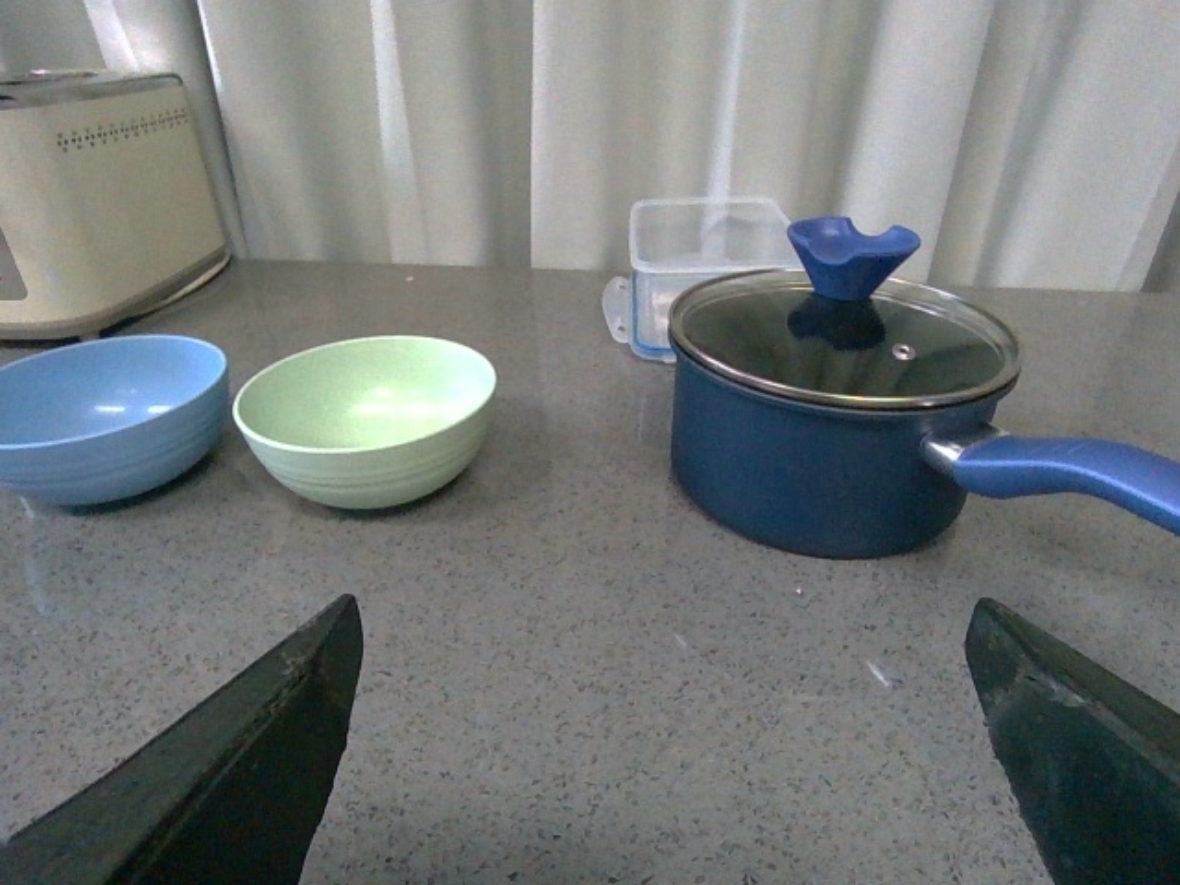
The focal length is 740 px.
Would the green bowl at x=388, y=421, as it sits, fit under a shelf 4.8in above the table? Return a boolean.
True
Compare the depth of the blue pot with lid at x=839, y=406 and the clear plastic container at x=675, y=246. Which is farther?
The clear plastic container is further.
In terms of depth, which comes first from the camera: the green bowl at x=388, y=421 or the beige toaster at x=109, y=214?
That's the green bowl.
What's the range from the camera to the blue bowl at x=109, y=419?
Approximately 17.2in.
